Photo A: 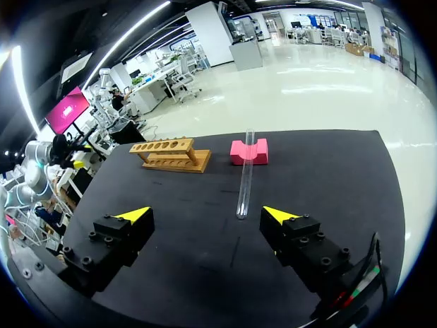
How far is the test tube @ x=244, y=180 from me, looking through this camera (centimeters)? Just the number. 30.6
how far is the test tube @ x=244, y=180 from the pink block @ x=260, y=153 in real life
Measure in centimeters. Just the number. 6.3
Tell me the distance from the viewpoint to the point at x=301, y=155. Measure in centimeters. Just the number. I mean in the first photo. 29.7
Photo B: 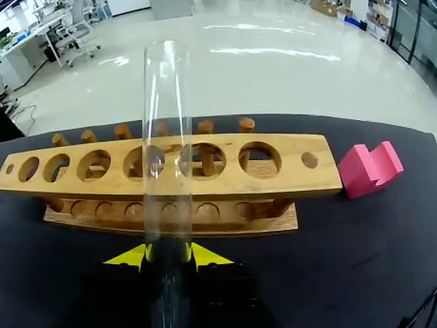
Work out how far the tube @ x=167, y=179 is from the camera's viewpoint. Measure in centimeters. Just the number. 8.1
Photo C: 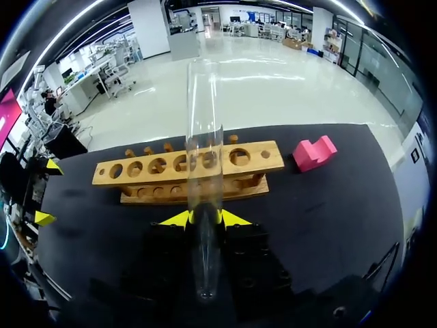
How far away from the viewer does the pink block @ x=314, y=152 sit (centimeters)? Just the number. 19.3
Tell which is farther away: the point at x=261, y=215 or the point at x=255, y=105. point at x=255, y=105
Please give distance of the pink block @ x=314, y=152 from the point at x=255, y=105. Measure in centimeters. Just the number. 163.9
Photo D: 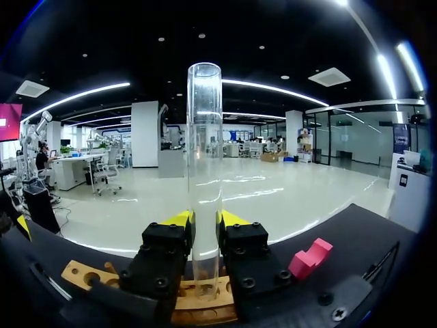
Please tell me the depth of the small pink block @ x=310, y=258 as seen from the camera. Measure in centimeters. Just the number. 14.6
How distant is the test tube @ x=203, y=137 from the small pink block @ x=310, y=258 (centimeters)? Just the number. 24.7
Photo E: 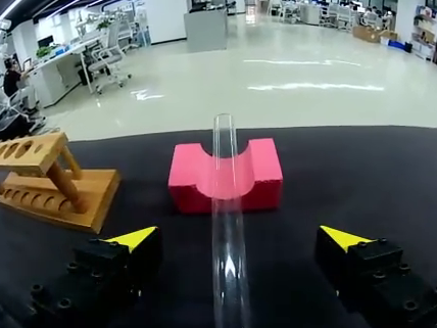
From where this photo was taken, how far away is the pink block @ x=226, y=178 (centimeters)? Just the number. 16.0
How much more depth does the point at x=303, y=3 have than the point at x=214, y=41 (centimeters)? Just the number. 134.9
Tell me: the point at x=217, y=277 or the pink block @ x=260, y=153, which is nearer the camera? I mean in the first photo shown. point at x=217, y=277
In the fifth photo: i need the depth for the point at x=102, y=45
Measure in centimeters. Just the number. 268.4
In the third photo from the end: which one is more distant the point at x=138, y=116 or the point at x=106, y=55 point at x=106, y=55
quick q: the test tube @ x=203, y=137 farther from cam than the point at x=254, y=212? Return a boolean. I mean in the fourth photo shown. False
